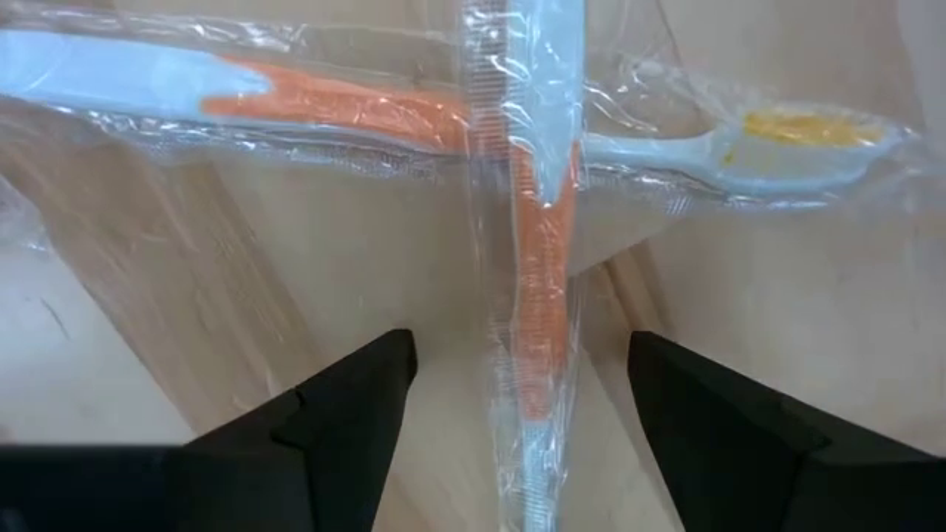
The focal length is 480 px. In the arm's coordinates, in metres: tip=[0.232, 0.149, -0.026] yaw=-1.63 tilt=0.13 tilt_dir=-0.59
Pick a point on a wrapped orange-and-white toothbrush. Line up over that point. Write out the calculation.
Wrapped orange-and-white toothbrush: pixel (535, 235)
Spot straight below the gripper: (520, 348)
Offset right in the picture ≈ -0.001 m
Offset up in the picture ≈ 0.029 m
Picture right, in the arm's axes = (cos(yaw), sin(yaw)) = (cos(-1.63), sin(-1.63)) = (-0.059, -0.998)
Picture up, in the arm's axes = (-sin(yaw), cos(yaw)) = (0.998, -0.059)
Move = offset right · picture right + offset up · picture up = -0.001 · (-0.059, -0.998) + 0.029 · (0.998, -0.059) = (0.029, -0.001) m
New position = tip + move = (0.232, 0.149) + (0.029, -0.001) = (0.261, 0.148) m
Length of the move = √(0.029² + (-0.001)²) = 0.029 m
Lined up already (within 0.02 m)? 0.029 ≥ 0.02, so no
